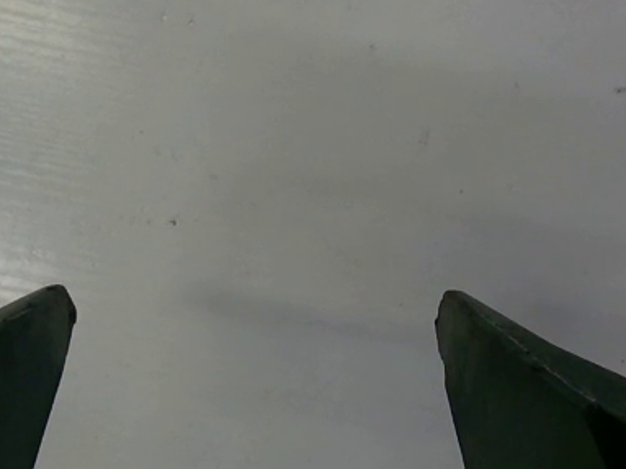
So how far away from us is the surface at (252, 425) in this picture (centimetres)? 24.2 centimetres.
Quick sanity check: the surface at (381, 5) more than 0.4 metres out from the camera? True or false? False.
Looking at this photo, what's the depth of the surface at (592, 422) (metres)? 0.079 metres.
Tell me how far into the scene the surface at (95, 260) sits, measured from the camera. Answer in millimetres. 226 millimetres.
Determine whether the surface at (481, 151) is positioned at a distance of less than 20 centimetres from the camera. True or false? False.
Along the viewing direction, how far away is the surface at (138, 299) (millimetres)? 230 millimetres.
